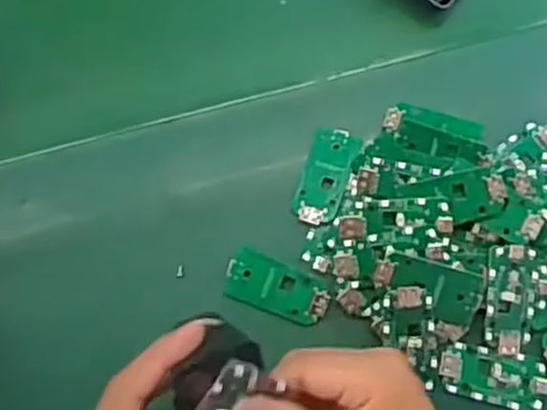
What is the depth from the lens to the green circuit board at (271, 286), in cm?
44.8
